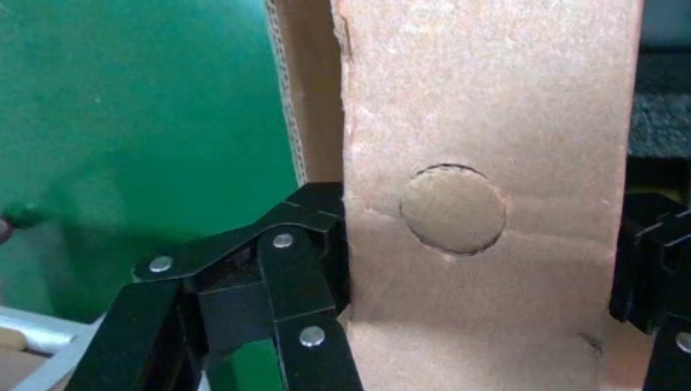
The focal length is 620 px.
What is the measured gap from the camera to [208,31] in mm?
1325

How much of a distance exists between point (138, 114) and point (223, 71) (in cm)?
29.2

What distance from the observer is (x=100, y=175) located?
1.696 m

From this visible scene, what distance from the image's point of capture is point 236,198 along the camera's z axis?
5.045 ft

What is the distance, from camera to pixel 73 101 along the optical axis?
5.250 feet

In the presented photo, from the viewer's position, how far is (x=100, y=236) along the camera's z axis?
1.831 m

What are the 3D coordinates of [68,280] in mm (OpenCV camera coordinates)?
(-831, 254, 2004)

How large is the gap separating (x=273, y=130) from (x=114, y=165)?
510mm

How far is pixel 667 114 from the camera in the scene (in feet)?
1.099

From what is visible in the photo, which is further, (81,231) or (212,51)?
(81,231)

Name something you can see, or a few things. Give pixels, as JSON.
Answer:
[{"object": "small cardboard box", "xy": [488, 12]}]

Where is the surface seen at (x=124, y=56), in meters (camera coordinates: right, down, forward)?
(-0.502, -0.322, 1.457)

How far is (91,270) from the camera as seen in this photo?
6.338ft

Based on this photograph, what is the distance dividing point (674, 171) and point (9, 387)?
126.6cm

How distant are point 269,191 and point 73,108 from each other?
556 millimetres

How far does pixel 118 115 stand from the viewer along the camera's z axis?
156.2 cm
